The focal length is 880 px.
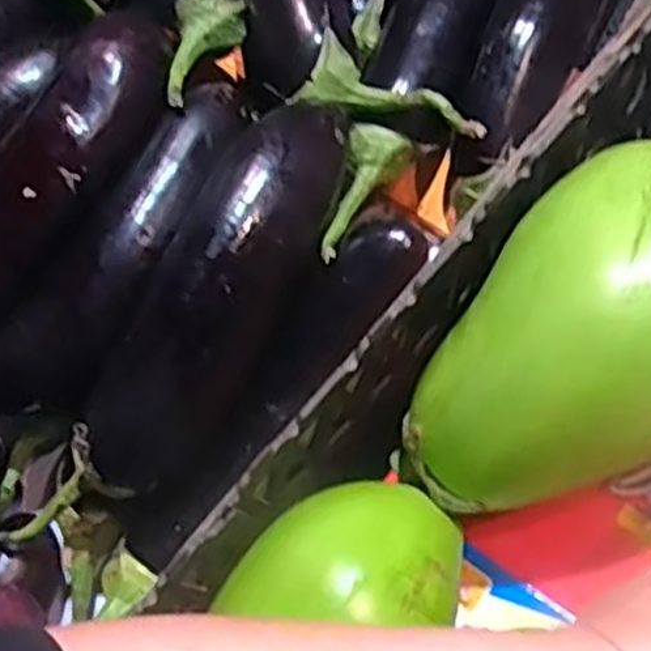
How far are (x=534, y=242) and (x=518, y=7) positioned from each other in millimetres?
189

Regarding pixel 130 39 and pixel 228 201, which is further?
pixel 130 39

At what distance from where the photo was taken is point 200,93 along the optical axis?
497 mm

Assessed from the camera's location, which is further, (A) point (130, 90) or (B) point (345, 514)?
(A) point (130, 90)

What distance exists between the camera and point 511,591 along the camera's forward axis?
0.437 metres

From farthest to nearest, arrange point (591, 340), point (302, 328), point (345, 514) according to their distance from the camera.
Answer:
point (302, 328) → point (345, 514) → point (591, 340)

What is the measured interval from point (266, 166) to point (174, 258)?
6.5 centimetres

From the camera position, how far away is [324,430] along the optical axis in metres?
0.433

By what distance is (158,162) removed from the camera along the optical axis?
476mm

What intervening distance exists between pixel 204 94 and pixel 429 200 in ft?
0.487

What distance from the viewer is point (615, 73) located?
413mm

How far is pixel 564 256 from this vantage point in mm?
370

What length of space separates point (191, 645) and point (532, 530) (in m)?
0.244

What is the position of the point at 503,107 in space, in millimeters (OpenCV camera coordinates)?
(98, -120, 490)

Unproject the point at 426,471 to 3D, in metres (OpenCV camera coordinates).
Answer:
(0.046, 0.067, 0.410)

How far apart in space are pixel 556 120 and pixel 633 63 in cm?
4.9

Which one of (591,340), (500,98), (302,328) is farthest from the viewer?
(500,98)

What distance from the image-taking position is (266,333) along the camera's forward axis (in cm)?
43.4

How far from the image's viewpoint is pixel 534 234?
39.0 cm

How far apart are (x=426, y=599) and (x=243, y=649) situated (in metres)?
0.145

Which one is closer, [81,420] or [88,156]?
[81,420]

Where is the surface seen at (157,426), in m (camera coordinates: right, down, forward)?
(-0.081, 0.049, 0.426)

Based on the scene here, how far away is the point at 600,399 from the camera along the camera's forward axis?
1.182ft
